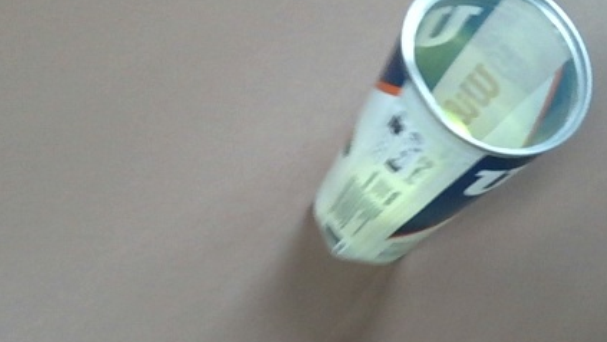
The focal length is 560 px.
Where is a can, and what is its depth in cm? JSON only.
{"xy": [481, 89], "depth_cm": 27.6}
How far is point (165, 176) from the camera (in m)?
0.367
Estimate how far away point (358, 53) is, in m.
0.427
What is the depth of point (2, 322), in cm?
32.0
